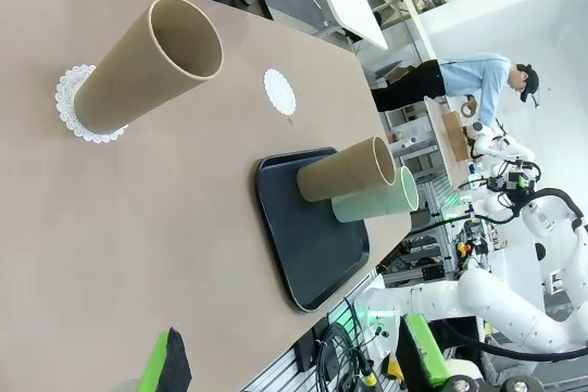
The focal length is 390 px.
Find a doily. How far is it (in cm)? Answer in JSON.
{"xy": [280, 93], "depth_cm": 73.7}
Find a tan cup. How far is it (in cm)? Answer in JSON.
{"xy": [128, 91], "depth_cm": 33.2}
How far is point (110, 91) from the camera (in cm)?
34.1
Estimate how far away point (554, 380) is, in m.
2.99
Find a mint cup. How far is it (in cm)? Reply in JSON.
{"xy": [403, 202], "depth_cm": 69.4}
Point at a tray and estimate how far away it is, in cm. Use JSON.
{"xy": [318, 251], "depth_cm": 70.6}
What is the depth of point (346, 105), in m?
0.99
